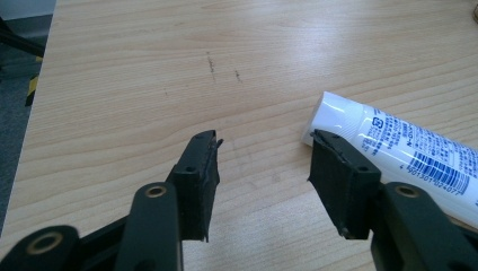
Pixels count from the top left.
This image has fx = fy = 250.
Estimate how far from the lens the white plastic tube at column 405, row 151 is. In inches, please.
approximately 5.4 inches
